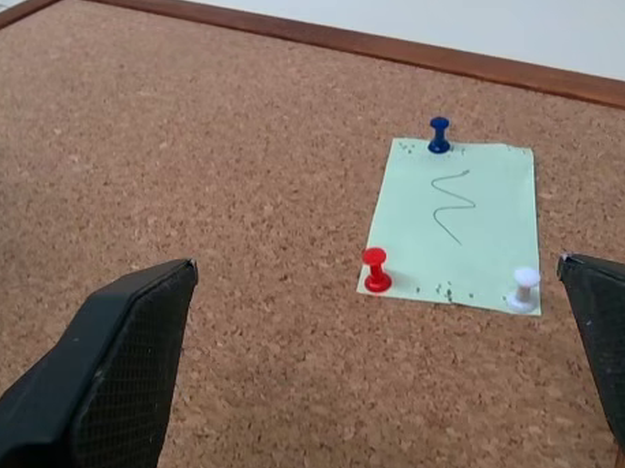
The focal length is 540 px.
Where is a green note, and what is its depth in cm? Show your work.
Position in the image: (459, 218)
Opposite edges: (371, 220), (537, 230)
Span in pixels = √((537 - 371)² + (230 - 220)²) = 166 px
Actual span ≈ 5.1 cm
Depth = focal length · actual span / span in pixels = 540 · 5.1 / 166 = 16.6 cm
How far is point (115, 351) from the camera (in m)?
0.07
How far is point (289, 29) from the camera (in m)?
0.28
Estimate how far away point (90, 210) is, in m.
0.19
